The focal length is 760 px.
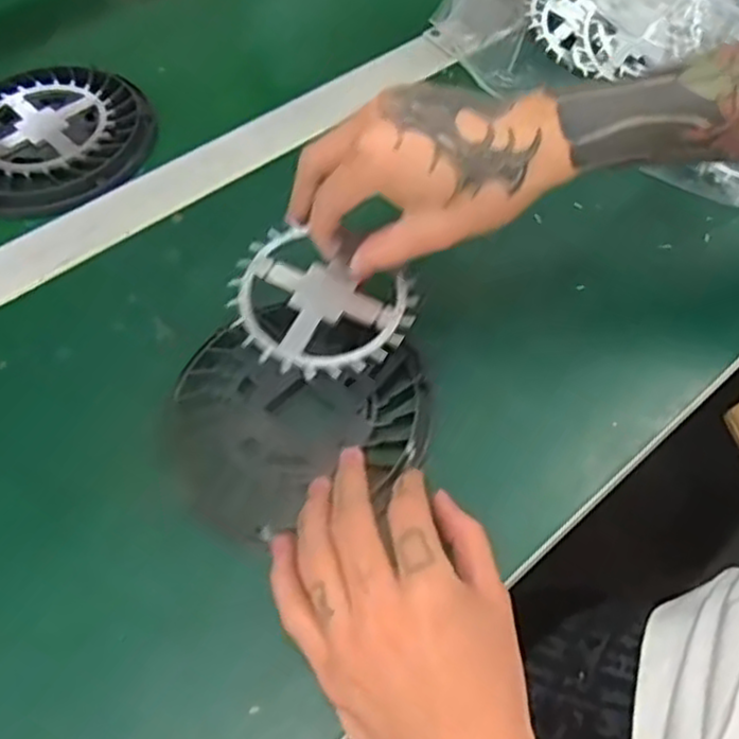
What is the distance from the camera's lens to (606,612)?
1.816 feet

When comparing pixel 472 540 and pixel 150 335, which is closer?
pixel 472 540

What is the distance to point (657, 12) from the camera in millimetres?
502

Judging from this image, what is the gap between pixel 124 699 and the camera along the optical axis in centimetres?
36.1

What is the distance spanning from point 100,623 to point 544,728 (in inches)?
10.67

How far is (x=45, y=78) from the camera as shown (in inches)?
21.44

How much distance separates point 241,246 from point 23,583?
0.679 ft

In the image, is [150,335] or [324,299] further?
[150,335]

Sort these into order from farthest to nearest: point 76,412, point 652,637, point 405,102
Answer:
point 652,637 > point 76,412 > point 405,102

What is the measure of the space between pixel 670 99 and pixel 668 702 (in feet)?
1.11

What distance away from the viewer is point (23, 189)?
0.50m

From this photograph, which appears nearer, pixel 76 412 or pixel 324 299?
pixel 324 299

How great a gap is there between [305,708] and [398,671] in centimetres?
5.9

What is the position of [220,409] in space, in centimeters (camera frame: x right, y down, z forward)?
(-7.3, 1.7, 40.6)

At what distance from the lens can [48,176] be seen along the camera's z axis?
50.3 centimetres

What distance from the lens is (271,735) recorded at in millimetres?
348

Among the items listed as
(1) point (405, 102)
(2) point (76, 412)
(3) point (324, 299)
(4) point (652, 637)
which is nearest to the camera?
(1) point (405, 102)

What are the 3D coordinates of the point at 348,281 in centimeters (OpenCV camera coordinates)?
(-0.9, -4.7, 38.3)

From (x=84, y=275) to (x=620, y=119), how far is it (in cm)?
31.6

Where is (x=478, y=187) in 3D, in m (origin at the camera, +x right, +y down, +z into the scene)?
(0.050, -0.083, 0.329)

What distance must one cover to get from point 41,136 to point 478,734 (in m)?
0.44

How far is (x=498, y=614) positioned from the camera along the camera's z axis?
1.104 ft

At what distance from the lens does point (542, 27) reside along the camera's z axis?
534mm
